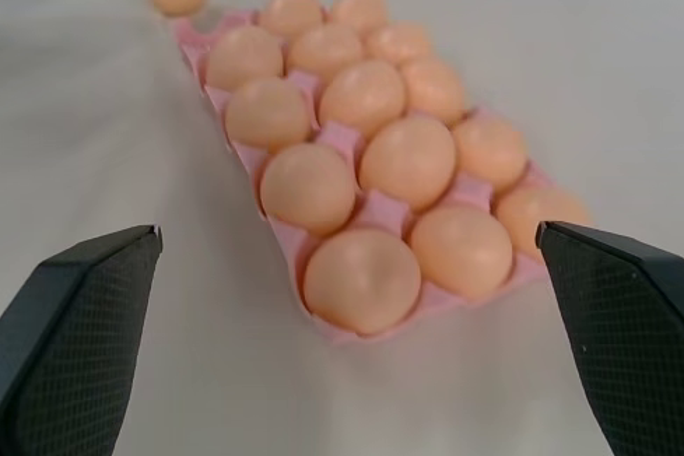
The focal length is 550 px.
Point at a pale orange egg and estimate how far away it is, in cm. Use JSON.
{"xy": [362, 281], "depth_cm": 19.7}
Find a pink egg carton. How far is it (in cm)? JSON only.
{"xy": [378, 211], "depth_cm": 22.6}
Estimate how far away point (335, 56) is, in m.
0.290
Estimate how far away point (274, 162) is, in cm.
22.9
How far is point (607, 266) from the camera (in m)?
0.080
